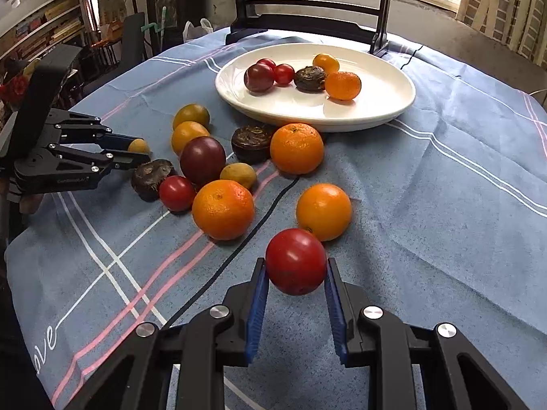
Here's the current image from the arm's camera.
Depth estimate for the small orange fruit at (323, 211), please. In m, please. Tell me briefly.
The camera is 0.155 m from the small orange fruit at (323, 211).
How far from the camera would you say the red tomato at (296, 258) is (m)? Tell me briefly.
That's 0.105 m.
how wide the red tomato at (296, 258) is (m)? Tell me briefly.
0.028 m or so.
